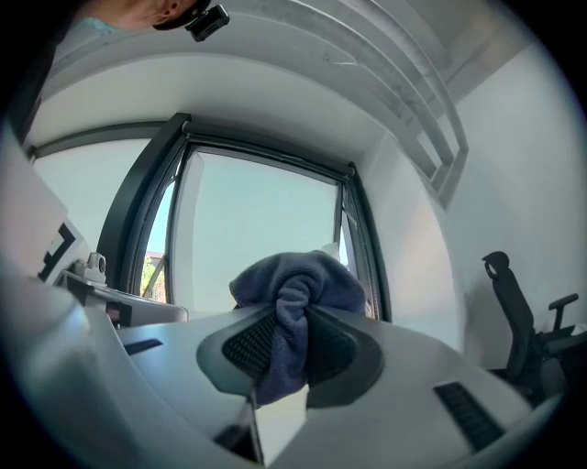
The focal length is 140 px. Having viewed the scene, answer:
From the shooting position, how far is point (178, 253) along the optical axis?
45.5cm

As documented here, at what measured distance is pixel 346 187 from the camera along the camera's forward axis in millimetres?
734

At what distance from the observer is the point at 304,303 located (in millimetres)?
93

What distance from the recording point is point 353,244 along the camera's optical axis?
0.702m

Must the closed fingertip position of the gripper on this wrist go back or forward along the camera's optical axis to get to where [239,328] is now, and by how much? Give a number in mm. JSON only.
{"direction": "back", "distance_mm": 46}

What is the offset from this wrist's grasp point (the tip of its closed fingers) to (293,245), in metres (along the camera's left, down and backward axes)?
(0.000, 0.008, -0.578)

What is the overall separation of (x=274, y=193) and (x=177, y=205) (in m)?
0.429

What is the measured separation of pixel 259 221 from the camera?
61.7 cm

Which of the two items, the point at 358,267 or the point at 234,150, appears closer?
the point at 234,150

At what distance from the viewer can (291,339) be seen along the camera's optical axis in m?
0.090

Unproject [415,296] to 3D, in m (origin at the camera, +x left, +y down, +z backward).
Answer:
(-0.430, 0.224, -0.376)

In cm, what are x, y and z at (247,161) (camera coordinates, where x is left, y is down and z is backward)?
(22.8, -34.1, -59.2)

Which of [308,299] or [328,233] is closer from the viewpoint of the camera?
[308,299]

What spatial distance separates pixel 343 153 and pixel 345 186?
189mm

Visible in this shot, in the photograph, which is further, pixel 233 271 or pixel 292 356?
pixel 233 271

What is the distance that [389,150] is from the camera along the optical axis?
0.522 metres

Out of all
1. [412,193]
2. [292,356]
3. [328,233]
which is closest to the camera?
[292,356]

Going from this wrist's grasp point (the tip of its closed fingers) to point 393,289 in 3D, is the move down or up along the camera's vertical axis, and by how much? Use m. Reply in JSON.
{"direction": "down", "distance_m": 0.170}

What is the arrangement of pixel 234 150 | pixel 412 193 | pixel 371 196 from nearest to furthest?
pixel 412 193 < pixel 234 150 < pixel 371 196

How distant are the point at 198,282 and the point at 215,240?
19.7cm

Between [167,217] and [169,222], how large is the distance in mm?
20

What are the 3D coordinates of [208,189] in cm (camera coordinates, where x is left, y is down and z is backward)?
(37.2, -19.2, -52.3)

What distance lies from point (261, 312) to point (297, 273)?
1.45 inches

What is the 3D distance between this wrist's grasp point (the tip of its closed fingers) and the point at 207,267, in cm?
55.4

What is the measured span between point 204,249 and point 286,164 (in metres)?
0.534

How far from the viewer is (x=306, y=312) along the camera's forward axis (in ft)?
0.306

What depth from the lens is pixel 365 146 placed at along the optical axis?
63.3 cm
